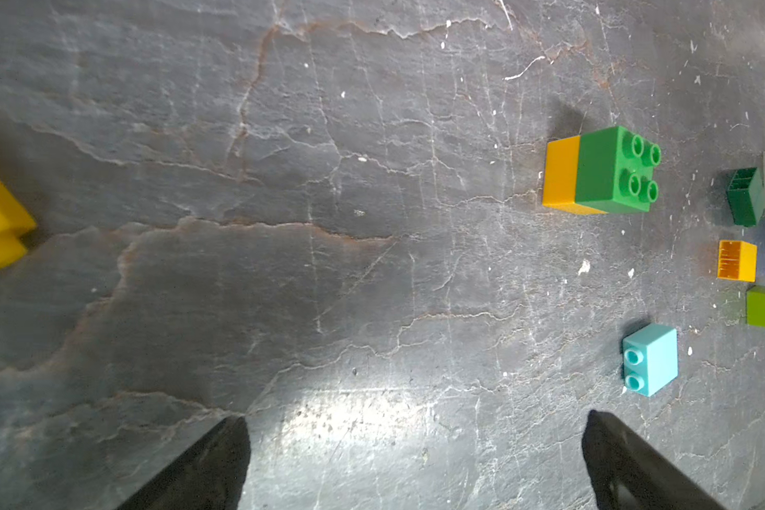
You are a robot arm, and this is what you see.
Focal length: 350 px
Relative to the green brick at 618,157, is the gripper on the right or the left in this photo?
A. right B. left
B. left
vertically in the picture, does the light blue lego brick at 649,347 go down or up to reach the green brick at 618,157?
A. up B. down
A. up
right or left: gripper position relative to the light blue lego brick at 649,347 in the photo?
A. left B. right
A. left
